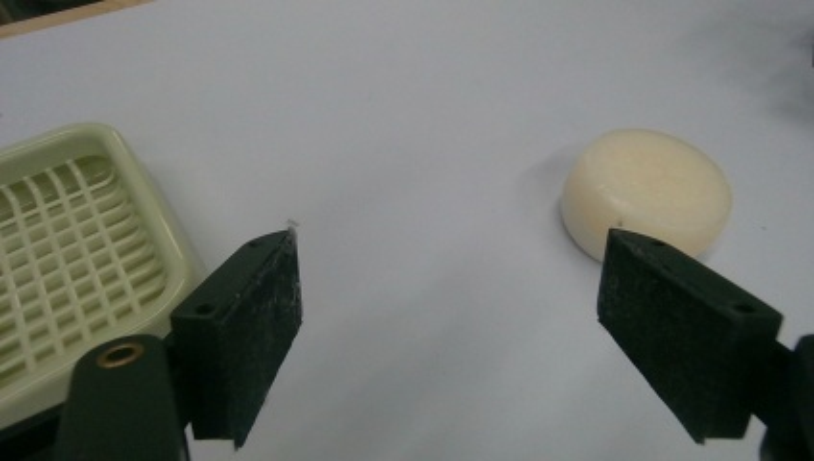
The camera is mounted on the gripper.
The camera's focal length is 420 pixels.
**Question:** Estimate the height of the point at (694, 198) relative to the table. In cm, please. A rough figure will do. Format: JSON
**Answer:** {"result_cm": 3}

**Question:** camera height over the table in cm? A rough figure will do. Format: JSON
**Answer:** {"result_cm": 16}

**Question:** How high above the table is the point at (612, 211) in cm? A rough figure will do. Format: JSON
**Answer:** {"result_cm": 3}

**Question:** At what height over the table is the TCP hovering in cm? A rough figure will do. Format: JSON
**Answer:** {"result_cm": 6}

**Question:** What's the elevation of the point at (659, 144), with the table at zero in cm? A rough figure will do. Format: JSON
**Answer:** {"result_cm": 4}

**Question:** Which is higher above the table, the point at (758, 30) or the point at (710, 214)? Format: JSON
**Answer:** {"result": "point at (710, 214)"}

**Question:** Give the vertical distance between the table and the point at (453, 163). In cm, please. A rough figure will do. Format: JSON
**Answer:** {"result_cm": 0}

